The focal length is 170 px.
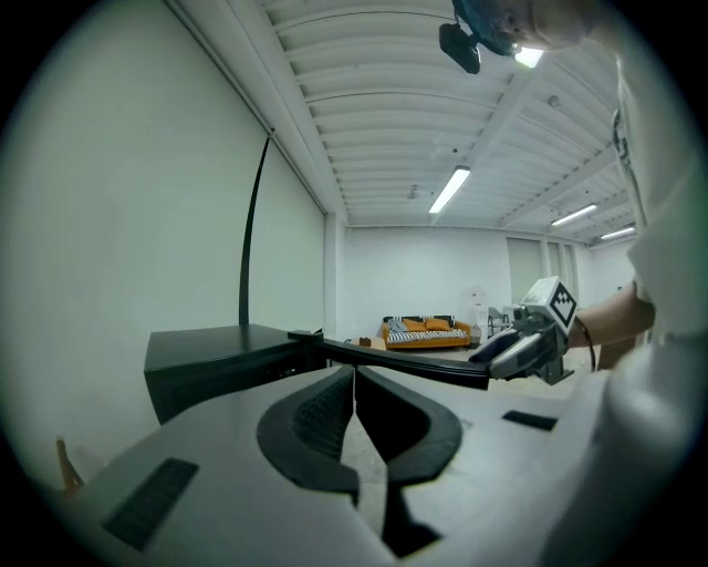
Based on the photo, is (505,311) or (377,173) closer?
(377,173)

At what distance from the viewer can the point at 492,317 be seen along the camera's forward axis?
3215 mm

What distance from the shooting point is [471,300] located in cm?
347.9

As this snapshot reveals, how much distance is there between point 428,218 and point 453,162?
1.899 meters

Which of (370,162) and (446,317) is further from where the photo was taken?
(446,317)

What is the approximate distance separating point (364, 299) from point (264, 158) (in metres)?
3.198

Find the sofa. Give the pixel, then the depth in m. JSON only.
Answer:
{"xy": [420, 330], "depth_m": 3.252}

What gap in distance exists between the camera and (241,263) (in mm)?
1025

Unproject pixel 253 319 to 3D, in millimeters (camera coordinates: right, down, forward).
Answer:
(-726, 262, 1098)

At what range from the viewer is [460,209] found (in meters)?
3.189

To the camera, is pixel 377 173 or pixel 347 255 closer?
pixel 377 173

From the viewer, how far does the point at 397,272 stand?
12.434 feet

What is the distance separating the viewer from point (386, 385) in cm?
7.8

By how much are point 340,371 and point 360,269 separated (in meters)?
3.796

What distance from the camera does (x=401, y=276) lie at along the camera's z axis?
3.775 m

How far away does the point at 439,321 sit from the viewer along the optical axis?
334.5cm

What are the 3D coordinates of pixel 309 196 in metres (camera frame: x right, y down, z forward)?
(-0.629, -1.234, 2.167)

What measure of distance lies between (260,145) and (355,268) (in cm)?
305.7

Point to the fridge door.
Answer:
(404, 362)
